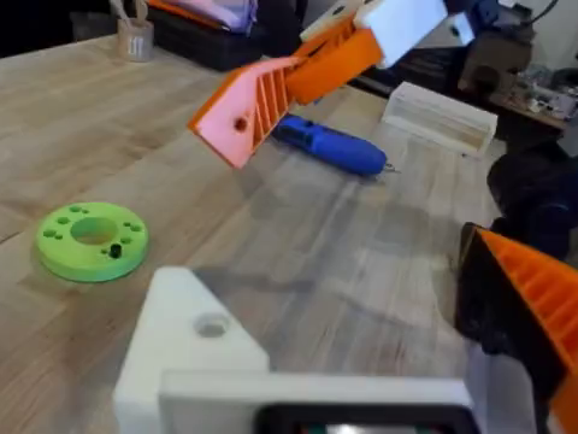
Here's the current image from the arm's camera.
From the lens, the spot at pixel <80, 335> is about 30.8 centimetres away.
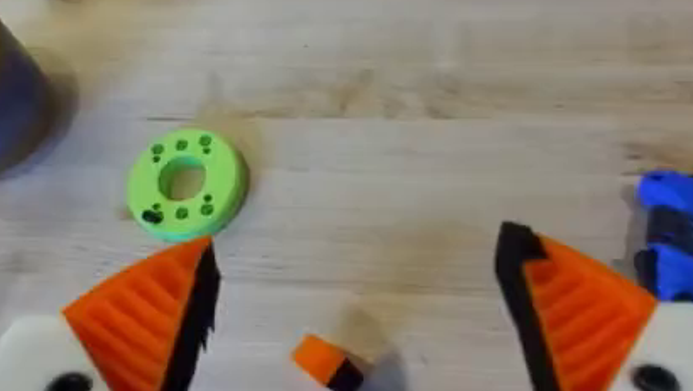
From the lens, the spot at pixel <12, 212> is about 50.0 centimetres away.
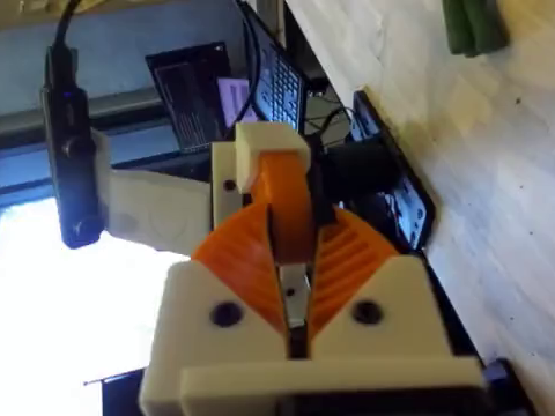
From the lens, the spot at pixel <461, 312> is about 39.9 centimetres away.
